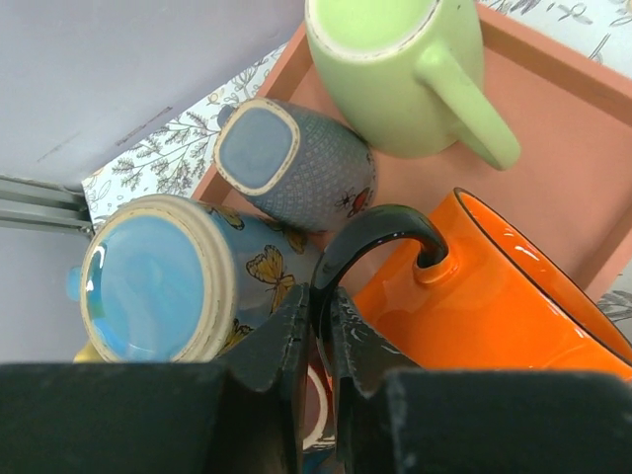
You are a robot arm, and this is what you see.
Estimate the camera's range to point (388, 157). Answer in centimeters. 26.3 cm.
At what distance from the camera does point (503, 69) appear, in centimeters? 24.0 cm.
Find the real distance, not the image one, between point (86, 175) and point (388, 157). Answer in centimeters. 28.5 cm.
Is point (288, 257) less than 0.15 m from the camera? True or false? False.
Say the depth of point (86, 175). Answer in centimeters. 39.0 cm.
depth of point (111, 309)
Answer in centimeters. 18.6 cm.
